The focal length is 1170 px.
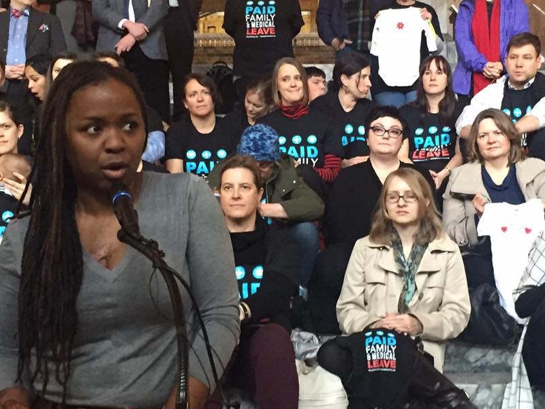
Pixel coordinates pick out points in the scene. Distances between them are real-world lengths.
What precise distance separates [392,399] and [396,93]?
3.19 m

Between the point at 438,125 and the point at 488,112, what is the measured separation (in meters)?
0.83

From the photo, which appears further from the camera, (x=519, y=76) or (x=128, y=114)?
(x=519, y=76)

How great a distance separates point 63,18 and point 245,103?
6.56 ft

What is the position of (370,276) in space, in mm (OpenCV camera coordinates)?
(425, 313, 5107)

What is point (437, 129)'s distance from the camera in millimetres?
6776

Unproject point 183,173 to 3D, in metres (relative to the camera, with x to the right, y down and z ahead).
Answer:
(-0.18, -0.06, 2.34)

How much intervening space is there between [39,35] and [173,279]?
242 inches

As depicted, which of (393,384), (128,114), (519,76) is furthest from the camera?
(519,76)

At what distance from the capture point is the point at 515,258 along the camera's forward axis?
5417 millimetres

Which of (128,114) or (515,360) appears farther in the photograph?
(515,360)

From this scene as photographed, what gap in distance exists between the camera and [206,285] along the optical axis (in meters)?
2.32

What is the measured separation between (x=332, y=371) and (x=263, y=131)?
1483 millimetres

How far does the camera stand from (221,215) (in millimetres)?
2374

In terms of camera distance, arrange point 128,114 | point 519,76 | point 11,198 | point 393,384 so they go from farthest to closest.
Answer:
point 519,76, point 11,198, point 393,384, point 128,114

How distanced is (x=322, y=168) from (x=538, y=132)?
126 cm

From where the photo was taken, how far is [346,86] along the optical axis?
6.96m

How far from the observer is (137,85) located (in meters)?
2.36

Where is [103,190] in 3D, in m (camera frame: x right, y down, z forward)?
(-0.32, -0.03, 2.26)

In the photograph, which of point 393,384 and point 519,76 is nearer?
point 393,384

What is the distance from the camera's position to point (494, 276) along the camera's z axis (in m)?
5.45

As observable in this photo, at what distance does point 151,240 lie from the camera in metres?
1.95

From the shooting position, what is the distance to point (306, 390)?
186 inches
